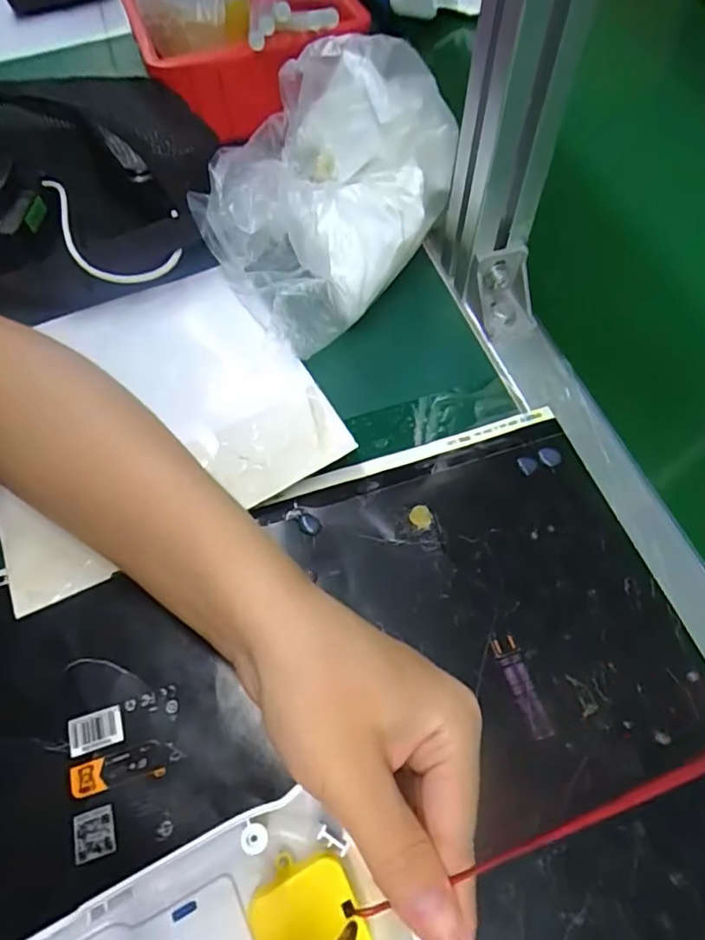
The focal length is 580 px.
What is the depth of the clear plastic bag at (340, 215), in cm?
38.3
